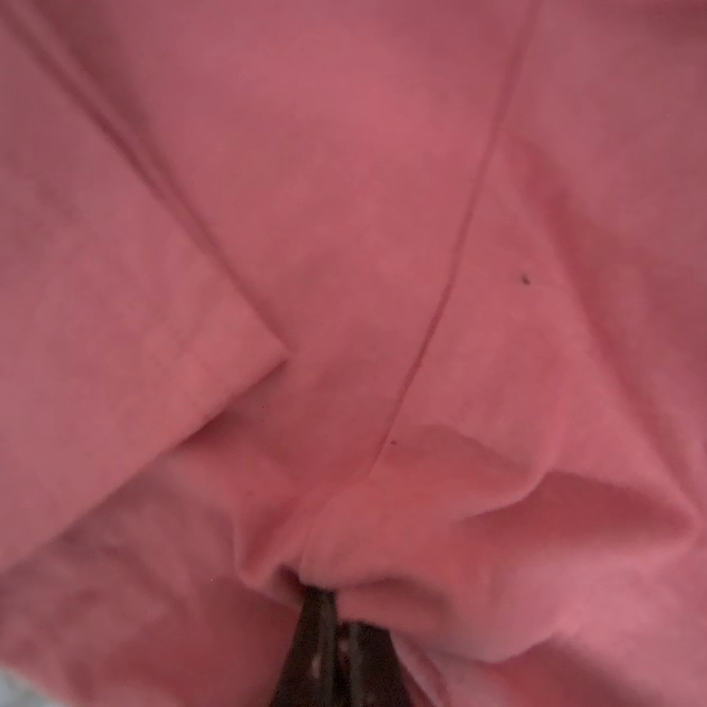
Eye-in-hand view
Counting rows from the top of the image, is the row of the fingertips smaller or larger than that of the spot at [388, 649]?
Smaller.

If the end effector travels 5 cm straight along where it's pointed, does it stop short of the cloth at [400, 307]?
No.

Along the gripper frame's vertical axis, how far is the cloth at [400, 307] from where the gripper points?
Up: 6.0 cm.

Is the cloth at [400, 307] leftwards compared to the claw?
No.

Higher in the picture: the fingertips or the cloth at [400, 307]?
The cloth at [400, 307].

